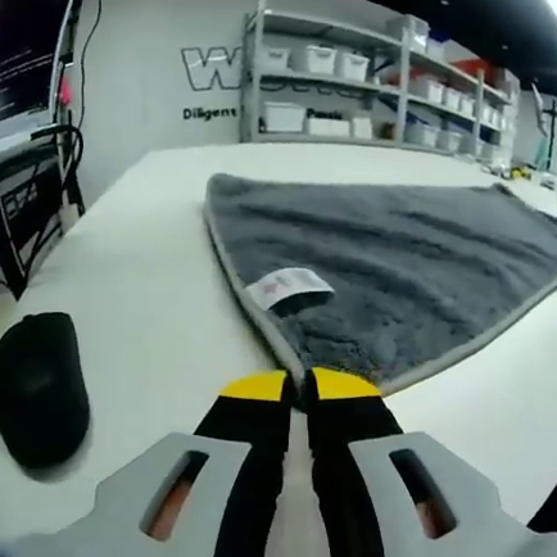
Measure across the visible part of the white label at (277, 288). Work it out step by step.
Physical span ≈ 4.5 cm
Endpoints: (252, 295), (319, 277)
Apparent span = √((319 − 252)² + (295 − 277)²) = 69 px
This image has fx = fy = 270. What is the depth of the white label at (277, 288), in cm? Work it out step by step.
Depth = focal length × physical span / apparent span = 270 × 4.5 / 69 = 17.6 cm
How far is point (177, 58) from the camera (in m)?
1.928
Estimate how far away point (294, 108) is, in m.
2.263
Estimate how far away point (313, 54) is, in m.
1.813
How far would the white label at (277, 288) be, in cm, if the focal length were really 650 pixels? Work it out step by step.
Depth = focal length × physical span / apparent span = 650 × 4.5 / 69 = 42.4 cm
